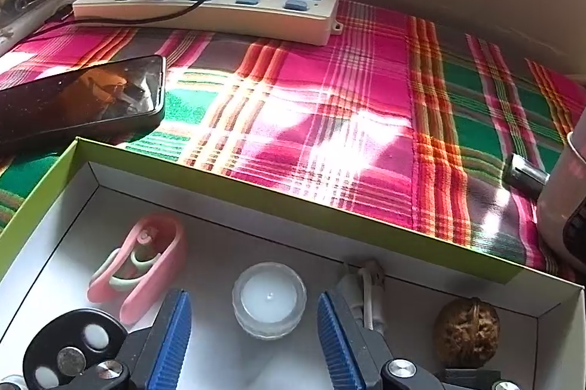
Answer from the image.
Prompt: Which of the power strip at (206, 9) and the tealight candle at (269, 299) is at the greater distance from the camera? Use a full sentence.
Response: Depth comparison of the power strip at (206, 9) and the tealight candle at (269, 299): the farther is the power strip.

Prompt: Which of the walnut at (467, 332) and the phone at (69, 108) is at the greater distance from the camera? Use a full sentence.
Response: Depth comparison of the walnut at (467, 332) and the phone at (69, 108): the farther is the phone.

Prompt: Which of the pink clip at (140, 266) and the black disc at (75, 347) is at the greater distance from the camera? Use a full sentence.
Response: Depth comparison of the pink clip at (140, 266) and the black disc at (75, 347): the farther is the pink clip.

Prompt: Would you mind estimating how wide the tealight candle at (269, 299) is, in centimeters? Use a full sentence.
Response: To grasp the tealight candle at (269, 299), the gripper must open about 2.7 cm.

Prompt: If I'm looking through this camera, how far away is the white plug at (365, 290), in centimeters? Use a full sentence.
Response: The distance from the camera to the white plug at (365, 290) is 13.5 cm.

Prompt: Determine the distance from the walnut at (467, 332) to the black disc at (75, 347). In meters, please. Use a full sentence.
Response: Taking depth into account, the walnut at (467, 332) and the black disc at (75, 347) are 0.143 m apart.

